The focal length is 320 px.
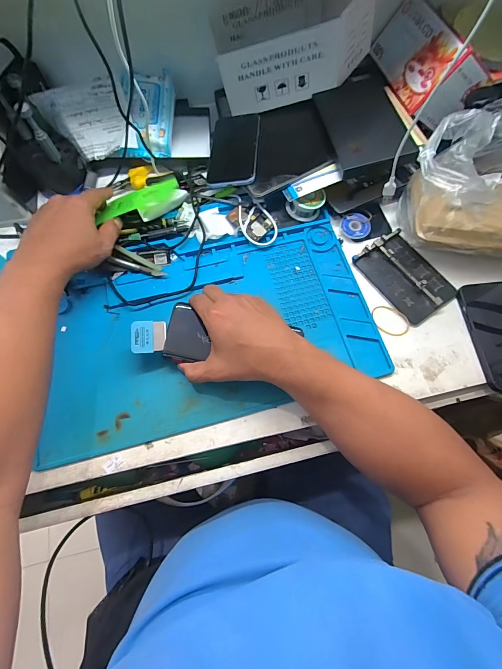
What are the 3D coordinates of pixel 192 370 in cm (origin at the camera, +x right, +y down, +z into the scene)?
(-6.8, 4.2, 37.3)

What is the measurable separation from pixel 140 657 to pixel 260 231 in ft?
1.53

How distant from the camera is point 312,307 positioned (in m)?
0.44

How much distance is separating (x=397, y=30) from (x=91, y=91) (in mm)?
495

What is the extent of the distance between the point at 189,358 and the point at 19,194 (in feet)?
1.30

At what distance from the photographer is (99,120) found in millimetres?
466

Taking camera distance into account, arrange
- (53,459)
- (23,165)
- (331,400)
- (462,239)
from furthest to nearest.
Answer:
(23,165)
(462,239)
(53,459)
(331,400)

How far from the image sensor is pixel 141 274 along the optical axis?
44.6 cm

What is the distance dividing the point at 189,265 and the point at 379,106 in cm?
43.7

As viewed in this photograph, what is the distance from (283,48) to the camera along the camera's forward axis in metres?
0.44

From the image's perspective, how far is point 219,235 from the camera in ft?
1.54

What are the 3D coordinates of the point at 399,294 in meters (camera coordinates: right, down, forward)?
(0.209, -0.056, 0.446)

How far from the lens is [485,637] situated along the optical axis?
0.622 ft

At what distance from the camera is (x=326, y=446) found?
1.311 feet

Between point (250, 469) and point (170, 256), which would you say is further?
point (170, 256)

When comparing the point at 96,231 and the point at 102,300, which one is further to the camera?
the point at 102,300

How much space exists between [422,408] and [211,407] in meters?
0.24

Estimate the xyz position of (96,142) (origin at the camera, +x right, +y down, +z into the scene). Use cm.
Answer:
(-23.2, -28.7, 47.5)

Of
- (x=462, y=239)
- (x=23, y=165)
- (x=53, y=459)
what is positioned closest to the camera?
(x=53, y=459)

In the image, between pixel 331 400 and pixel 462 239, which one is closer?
pixel 331 400

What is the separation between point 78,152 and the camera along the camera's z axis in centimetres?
48.7

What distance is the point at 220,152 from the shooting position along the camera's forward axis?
1.609 ft

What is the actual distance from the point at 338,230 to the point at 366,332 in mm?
170
